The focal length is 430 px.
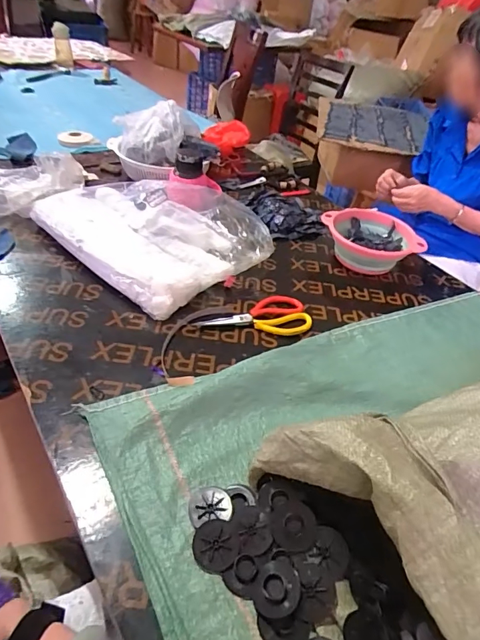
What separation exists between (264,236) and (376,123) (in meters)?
0.95

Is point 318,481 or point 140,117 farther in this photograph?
point 140,117

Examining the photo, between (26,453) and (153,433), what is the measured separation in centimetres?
90.4

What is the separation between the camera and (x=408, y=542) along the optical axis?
15.45 inches

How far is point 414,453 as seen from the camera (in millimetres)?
440

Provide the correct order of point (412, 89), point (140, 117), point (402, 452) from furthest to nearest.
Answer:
point (412, 89) → point (140, 117) → point (402, 452)

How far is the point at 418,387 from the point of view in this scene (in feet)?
2.30

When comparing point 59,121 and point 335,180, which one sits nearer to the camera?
point 59,121

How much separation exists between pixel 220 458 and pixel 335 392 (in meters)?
0.21

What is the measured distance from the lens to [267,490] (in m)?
0.51

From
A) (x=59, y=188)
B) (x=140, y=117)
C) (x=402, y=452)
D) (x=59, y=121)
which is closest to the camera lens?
(x=402, y=452)

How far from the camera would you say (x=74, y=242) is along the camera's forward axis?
819 millimetres

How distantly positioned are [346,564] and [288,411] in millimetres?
220

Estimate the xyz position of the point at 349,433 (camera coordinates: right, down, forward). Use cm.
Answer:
(11.4, 11.9, 45.1)

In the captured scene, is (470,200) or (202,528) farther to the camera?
(470,200)

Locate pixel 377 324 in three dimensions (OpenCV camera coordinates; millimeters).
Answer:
(259, 8, 815)

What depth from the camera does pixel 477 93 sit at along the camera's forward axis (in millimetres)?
1033

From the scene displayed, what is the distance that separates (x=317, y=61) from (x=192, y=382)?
7.195 feet

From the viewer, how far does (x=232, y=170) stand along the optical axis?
127.8 centimetres

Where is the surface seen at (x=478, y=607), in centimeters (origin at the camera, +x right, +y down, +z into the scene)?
(19.3, 23.2, 34.9)

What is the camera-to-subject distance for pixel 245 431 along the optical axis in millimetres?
602

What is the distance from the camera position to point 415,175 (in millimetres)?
1340

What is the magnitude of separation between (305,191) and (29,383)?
0.90 m
